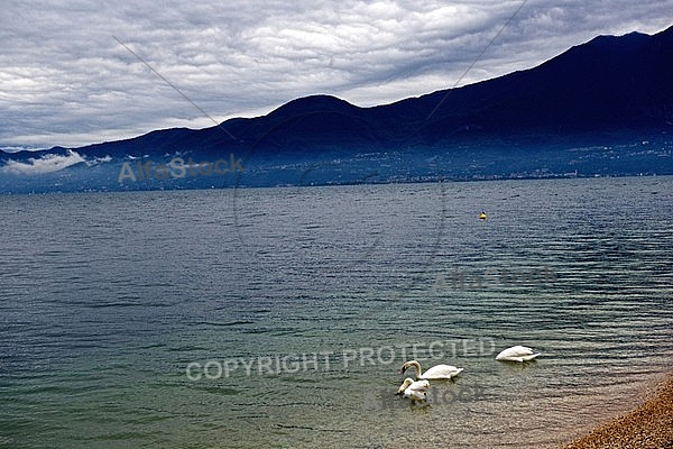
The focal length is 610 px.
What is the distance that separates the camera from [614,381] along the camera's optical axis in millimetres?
18938

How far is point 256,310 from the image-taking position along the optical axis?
102 ft

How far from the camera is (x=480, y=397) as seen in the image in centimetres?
1816

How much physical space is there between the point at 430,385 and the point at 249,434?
234 inches

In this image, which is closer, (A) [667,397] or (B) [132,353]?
(A) [667,397]

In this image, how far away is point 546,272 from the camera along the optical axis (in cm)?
4012

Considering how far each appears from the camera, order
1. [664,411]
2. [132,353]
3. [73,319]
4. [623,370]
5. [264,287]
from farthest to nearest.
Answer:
[264,287]
[73,319]
[132,353]
[623,370]
[664,411]

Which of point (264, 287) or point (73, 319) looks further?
point (264, 287)

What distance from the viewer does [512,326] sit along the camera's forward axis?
26.2 m

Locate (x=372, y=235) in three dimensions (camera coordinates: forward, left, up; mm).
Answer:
(70688, -4227, -1236)

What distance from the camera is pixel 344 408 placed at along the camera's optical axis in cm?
1769

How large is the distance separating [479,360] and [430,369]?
2.80 m

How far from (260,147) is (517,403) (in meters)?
10.7

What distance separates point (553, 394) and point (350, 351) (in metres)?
7.75

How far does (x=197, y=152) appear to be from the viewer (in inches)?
2795

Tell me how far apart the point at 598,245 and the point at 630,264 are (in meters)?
11.5

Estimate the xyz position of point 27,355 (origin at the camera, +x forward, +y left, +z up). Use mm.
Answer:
(23891, 12112, -5122)

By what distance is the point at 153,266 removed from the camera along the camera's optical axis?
48781 millimetres

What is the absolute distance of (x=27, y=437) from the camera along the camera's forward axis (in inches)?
650

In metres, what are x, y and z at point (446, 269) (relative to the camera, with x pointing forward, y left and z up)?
(42.47, -7.70, -3.17)

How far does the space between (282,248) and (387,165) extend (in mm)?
35909

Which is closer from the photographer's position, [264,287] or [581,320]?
[581,320]

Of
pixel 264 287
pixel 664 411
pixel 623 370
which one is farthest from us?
pixel 264 287
